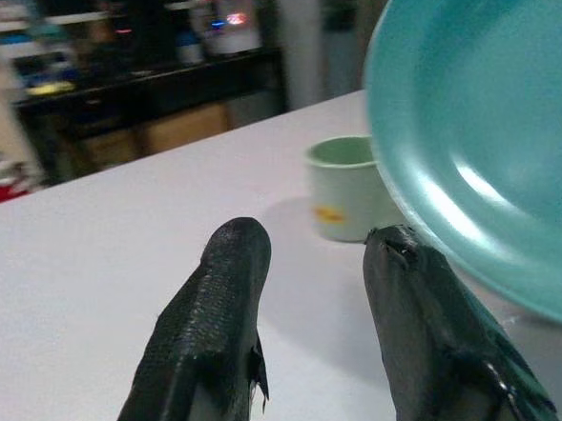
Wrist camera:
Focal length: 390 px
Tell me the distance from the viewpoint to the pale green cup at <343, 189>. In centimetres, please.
36.2 cm
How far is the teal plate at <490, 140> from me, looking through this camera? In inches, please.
8.0 in
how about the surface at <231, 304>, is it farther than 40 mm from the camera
yes
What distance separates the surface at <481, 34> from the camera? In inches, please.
8.1 in
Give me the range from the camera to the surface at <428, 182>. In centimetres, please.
20.7 cm
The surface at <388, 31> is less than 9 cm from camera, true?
no
